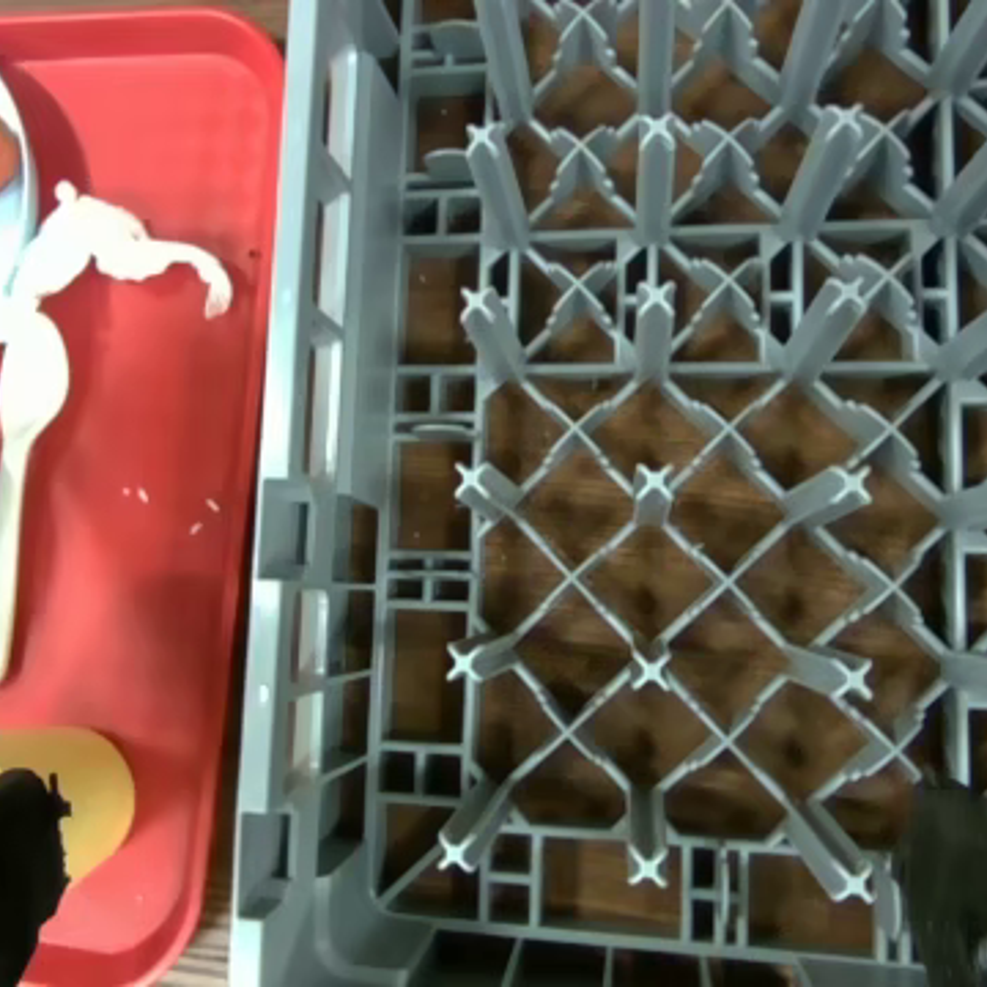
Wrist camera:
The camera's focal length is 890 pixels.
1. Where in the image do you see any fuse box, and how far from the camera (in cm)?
not in the image
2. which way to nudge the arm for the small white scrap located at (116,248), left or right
left
